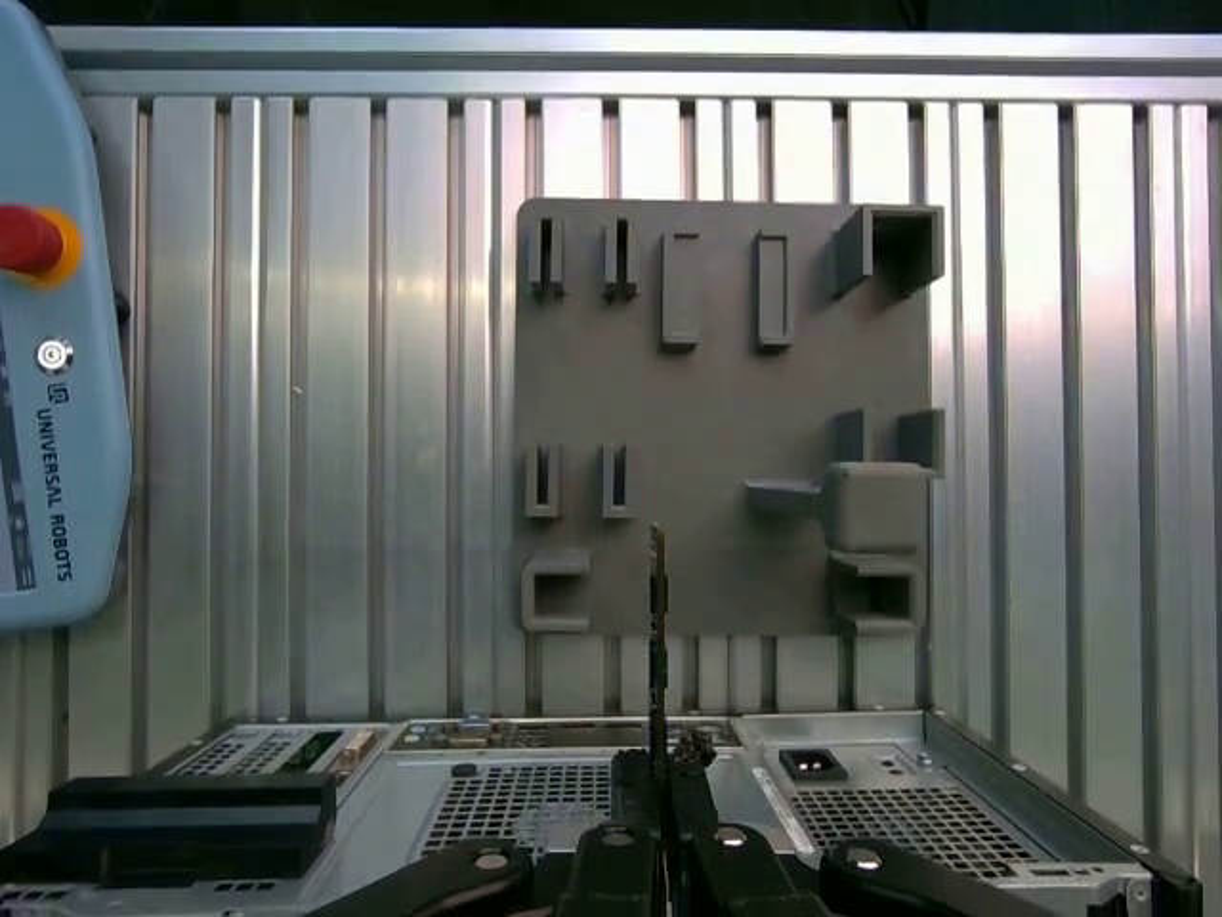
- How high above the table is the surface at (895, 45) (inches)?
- 0.0 inches
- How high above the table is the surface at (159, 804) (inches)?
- 5.3 inches
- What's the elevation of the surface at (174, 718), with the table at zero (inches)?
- 0.0 inches
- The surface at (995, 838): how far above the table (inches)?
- 4.3 inches
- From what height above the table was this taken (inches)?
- 15.1 inches
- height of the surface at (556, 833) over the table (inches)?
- 5.0 inches
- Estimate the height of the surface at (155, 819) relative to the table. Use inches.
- 5.5 inches
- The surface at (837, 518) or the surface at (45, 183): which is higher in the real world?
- the surface at (837, 518)
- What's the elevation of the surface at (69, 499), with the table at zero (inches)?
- 1.4 inches
